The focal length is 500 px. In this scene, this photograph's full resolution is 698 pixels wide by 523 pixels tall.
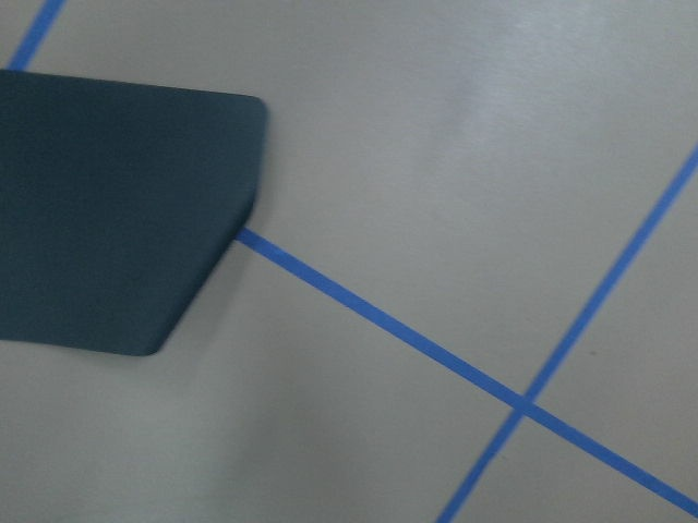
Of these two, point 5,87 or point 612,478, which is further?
point 612,478

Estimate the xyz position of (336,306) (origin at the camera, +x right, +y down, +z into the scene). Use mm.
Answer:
(-8, 31, 329)

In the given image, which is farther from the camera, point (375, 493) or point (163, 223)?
point (375, 493)

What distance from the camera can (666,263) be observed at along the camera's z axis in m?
0.345

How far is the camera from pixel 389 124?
0.318m

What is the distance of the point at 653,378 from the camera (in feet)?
1.161

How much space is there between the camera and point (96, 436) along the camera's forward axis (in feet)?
1.069

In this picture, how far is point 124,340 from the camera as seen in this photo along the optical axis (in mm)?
312

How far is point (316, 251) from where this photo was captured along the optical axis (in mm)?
324

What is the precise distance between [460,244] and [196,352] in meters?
0.185

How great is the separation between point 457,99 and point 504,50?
4.3cm

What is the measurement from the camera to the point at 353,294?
0.329 meters

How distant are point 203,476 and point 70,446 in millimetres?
88

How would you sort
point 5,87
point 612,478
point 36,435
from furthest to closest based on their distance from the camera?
1. point 612,478
2. point 36,435
3. point 5,87

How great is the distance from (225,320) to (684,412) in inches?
12.97

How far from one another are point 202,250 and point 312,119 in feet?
0.348

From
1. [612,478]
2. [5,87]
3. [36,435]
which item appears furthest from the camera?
[612,478]

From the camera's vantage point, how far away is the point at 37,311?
310 mm

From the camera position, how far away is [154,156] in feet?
1.003

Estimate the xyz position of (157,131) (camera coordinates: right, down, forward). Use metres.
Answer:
(-0.116, -0.078, 0.305)

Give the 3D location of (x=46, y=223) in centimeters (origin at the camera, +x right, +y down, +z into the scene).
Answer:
(-18.4, -2.2, 30.6)

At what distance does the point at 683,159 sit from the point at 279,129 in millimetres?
269
